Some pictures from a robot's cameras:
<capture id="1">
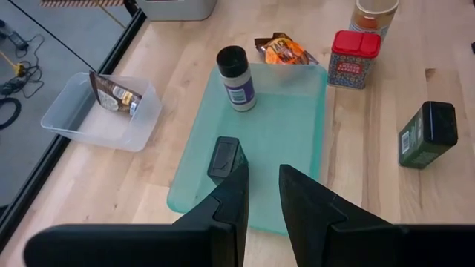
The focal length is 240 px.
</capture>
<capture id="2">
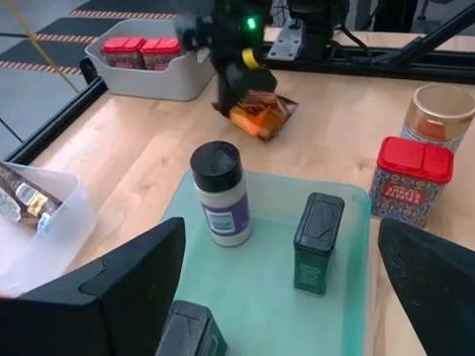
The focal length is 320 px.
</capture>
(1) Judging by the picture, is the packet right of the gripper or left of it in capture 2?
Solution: left
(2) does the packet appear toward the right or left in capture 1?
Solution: left
